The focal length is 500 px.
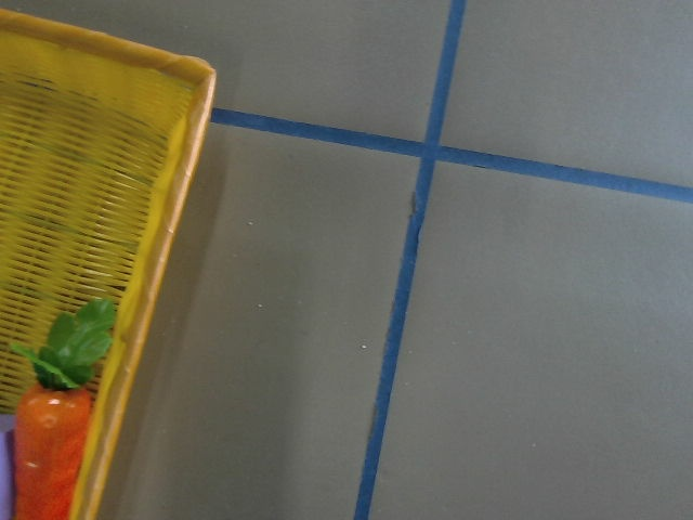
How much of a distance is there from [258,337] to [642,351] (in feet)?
0.877

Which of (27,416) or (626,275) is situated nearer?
(27,416)

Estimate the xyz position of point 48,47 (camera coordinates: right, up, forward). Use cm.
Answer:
(-17.4, 12.2, 28.9)

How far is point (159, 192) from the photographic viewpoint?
316 mm

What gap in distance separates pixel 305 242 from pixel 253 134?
3.23 inches

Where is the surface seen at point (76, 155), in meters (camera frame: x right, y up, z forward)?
(-0.184, 0.070, 0.340)

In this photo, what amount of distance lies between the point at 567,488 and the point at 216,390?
0.841 ft

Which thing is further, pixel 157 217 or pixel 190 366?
pixel 190 366

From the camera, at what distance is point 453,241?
346 millimetres

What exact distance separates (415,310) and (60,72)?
0.906 ft

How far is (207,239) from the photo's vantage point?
347mm

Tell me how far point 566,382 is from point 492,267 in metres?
0.096

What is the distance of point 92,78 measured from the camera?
1.017ft

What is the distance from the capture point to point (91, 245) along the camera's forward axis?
13.47 inches

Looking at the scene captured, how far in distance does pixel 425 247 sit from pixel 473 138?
0.269 ft

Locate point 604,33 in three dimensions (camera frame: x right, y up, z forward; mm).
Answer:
(174, 153, 339)

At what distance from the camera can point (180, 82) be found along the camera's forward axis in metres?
0.287

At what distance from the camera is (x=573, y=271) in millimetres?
346

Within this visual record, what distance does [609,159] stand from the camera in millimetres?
342

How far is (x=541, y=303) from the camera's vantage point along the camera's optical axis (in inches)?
13.65

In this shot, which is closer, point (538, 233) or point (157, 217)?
point (157, 217)
